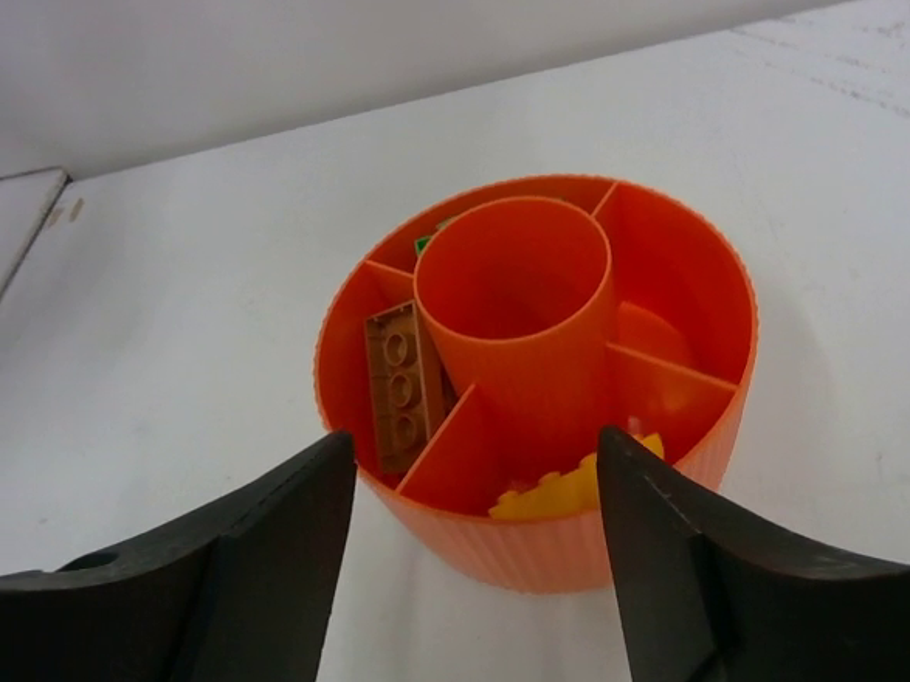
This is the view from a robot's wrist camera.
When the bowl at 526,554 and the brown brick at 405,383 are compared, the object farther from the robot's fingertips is the brown brick.
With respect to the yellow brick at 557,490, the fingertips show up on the left side of the frame.
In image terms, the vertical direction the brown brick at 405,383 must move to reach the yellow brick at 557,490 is down.
